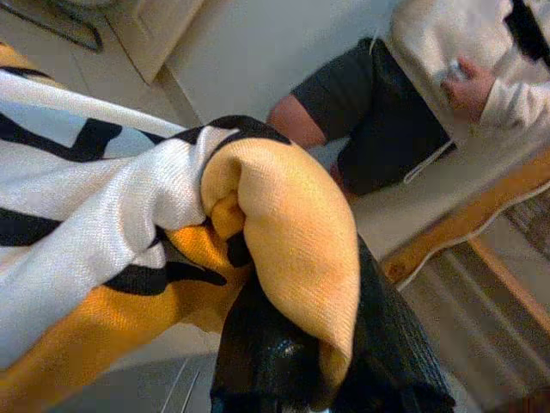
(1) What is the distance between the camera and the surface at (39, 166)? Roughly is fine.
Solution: approx. 0.09 m
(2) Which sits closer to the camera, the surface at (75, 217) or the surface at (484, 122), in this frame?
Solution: the surface at (75, 217)
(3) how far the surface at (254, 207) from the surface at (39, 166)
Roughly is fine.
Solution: approx. 0.07 m
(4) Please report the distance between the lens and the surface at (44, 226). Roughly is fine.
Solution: approx. 0.08 m
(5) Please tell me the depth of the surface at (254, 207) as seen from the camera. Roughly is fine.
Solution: approx. 0.06 m
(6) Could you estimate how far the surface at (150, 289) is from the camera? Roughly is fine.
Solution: approx. 0.07 m
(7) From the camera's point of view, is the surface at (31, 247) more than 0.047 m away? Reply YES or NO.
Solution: YES
